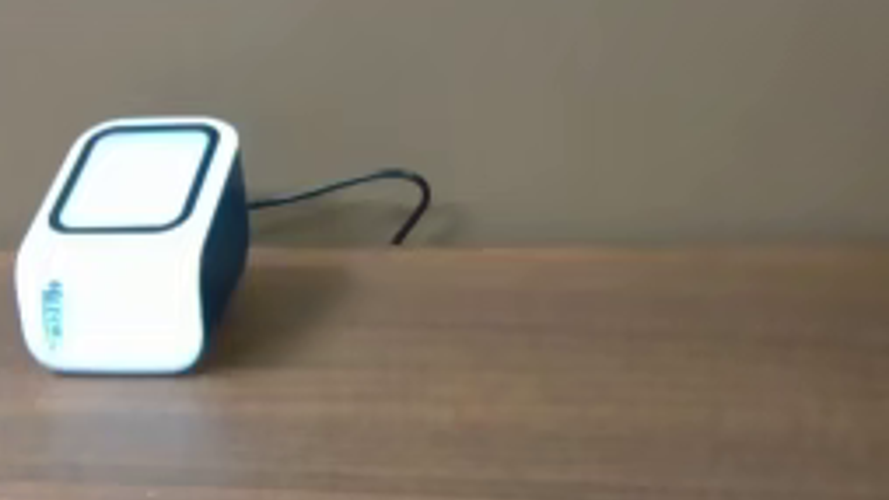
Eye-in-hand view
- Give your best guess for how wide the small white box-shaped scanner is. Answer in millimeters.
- 103 mm
